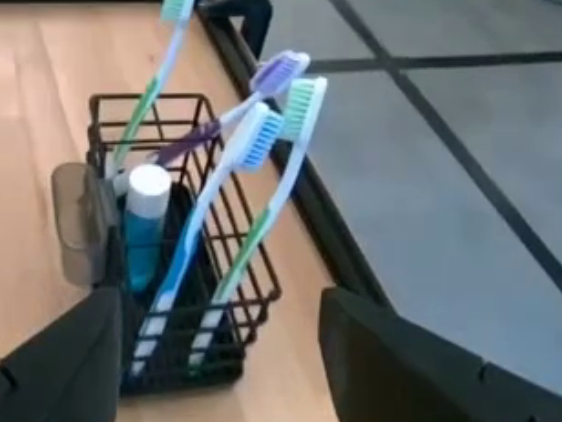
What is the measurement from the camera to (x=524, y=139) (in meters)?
2.197

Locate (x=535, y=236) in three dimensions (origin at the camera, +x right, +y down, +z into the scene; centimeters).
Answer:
(72.3, 7.5, 187.7)

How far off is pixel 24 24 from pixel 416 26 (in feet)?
7.264

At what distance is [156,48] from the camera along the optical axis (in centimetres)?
55.2

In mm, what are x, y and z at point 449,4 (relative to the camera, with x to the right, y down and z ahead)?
(710, -894, 2729)

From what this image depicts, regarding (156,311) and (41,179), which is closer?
(156,311)

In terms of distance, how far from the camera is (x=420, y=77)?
2.275 m

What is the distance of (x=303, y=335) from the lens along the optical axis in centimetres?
39.6

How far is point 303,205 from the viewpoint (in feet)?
1.522

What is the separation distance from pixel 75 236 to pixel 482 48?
8.274 feet

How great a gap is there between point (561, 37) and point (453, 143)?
1.105 m

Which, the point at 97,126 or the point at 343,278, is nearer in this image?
the point at 97,126

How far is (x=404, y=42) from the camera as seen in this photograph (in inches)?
94.61

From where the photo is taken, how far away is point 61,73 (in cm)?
49.0

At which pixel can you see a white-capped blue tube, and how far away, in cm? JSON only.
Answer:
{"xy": [148, 227], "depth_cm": 32.0}

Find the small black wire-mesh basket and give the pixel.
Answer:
(179, 284)

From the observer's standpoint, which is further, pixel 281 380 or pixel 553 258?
pixel 553 258

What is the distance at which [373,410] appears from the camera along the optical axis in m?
0.088

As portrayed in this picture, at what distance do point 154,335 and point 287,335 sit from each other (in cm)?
11.2
